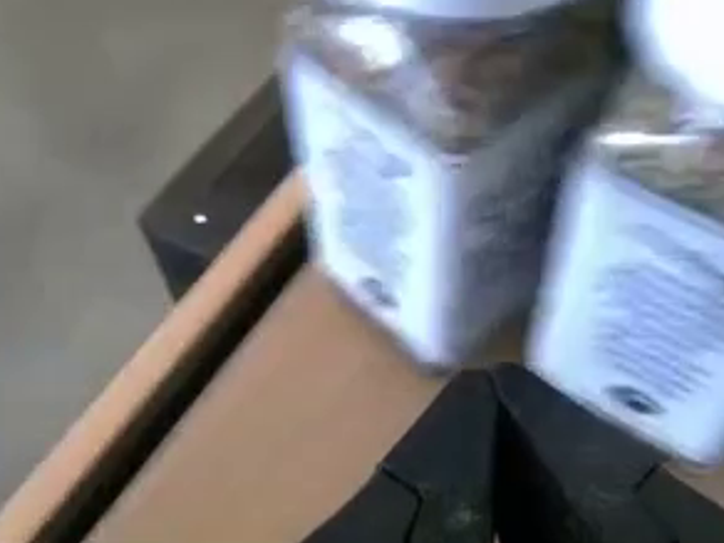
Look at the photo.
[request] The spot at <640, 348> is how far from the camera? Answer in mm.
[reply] Roughly 140mm.
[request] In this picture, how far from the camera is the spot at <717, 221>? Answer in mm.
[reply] 109mm.
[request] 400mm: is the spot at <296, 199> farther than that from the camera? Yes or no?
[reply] no
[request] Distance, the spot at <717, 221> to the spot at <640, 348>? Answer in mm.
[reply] Approximately 38mm.
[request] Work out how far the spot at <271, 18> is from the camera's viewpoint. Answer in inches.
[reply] 61.4in or so.
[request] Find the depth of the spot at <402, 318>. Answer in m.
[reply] Roughly 0.167m from the viewpoint.
